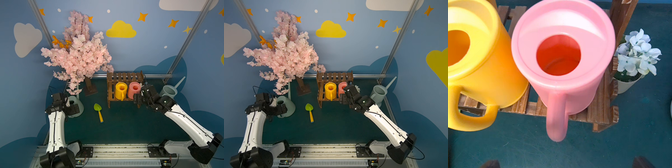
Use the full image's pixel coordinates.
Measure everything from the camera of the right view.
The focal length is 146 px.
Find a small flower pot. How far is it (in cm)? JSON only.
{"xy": [637, 54], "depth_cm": 27.1}
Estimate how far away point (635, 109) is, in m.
0.372
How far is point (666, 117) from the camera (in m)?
0.360
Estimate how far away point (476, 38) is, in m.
0.145
